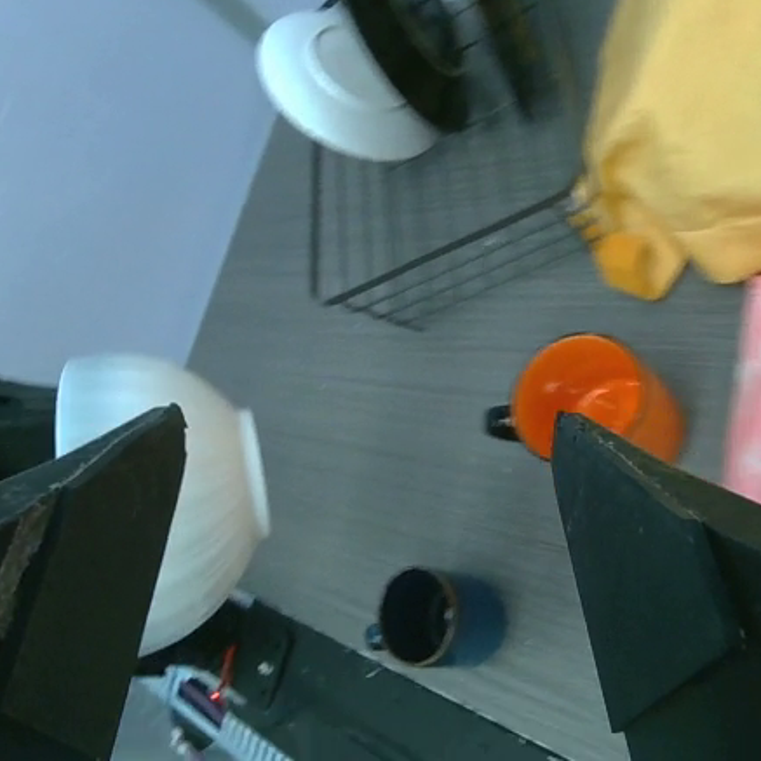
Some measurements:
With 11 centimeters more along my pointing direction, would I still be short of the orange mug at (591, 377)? yes
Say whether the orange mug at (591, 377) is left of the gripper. no
